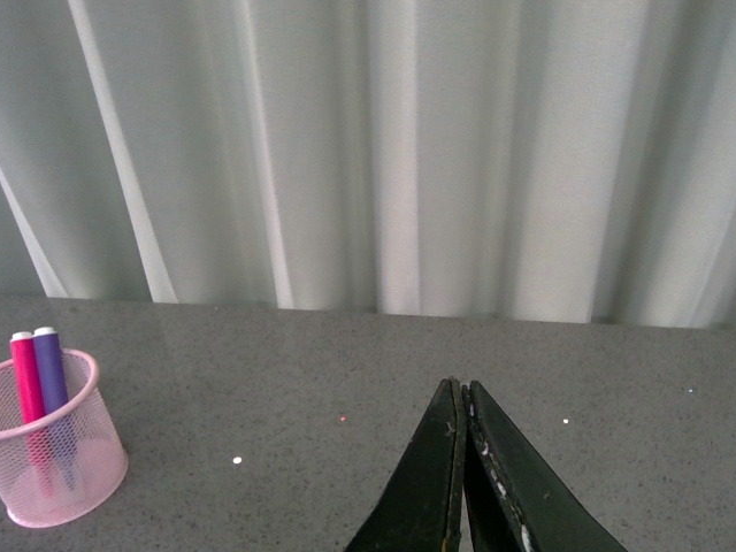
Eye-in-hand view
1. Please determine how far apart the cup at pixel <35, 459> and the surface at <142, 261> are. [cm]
33.1 cm
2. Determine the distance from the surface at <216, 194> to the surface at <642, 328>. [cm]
51.3 cm
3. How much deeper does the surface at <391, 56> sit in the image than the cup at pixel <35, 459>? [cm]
12.1 cm
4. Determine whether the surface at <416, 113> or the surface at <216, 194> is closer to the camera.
the surface at <416, 113>
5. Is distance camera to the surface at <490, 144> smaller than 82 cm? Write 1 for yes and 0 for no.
1
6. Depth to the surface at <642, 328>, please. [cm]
58.4 cm
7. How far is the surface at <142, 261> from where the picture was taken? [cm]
66.3 cm
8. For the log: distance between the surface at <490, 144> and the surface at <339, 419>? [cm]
31.3 cm
